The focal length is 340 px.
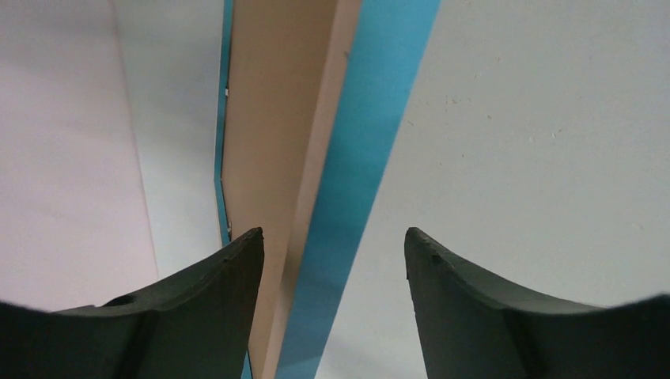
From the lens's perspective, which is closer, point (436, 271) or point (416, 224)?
point (436, 271)

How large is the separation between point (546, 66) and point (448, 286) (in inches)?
7.73

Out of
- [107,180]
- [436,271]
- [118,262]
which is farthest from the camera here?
[118,262]

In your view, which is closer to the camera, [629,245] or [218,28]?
[629,245]

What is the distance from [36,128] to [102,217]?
0.562 ft

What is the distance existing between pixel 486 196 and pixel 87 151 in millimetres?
573

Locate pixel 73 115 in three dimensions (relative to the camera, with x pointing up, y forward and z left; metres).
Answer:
(0.109, 0.501, 0.386)

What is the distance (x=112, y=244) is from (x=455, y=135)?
2.006 feet

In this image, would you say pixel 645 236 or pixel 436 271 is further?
pixel 645 236

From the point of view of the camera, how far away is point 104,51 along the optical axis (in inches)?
19.96

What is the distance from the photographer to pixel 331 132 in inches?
3.68

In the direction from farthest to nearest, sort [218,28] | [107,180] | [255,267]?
[107,180] > [218,28] > [255,267]

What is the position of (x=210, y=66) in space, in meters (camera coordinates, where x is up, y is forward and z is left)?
(0.146, 0.406, 0.148)

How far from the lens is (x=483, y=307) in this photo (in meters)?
0.068

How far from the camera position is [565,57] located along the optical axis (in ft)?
0.690

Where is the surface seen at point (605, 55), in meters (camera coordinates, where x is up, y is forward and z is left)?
(0.080, 0.200, -0.161)

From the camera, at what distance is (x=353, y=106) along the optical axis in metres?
0.091

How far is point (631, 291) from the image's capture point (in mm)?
231

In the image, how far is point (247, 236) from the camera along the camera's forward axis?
12.6 cm

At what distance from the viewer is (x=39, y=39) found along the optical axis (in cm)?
44.6

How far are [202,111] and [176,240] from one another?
10.76 inches

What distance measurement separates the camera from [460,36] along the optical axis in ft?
0.781

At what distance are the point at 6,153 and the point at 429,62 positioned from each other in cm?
54.7
